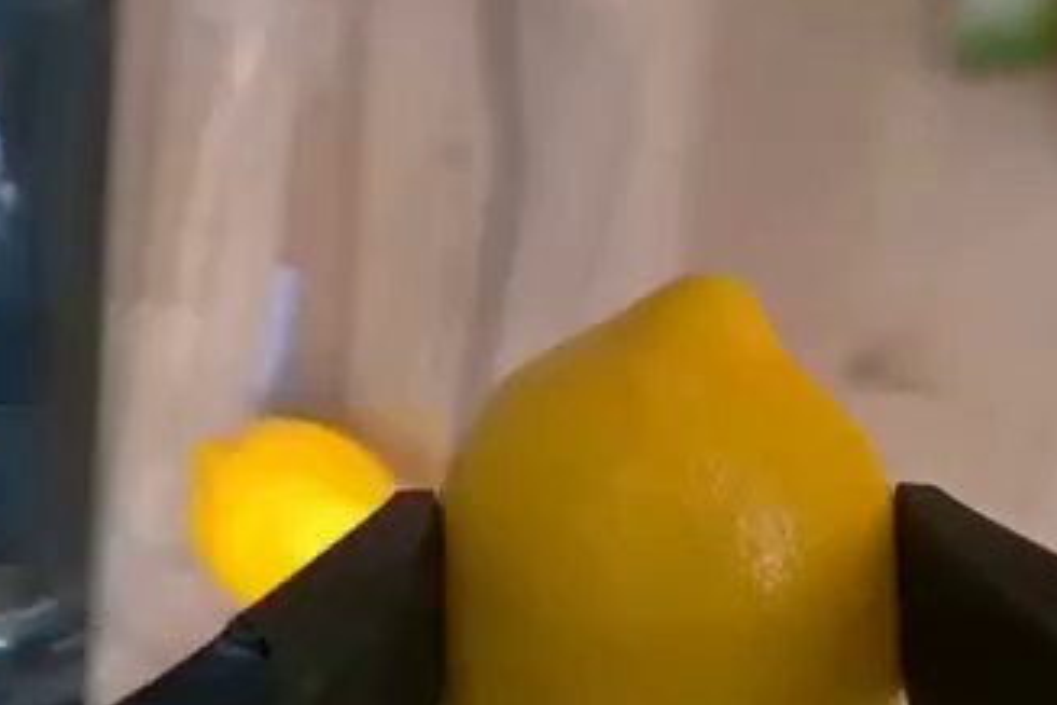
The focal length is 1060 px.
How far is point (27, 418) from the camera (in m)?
0.35
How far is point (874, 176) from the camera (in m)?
0.25
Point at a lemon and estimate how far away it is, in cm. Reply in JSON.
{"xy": [292, 480], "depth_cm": 27.2}
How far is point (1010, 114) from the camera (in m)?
0.24
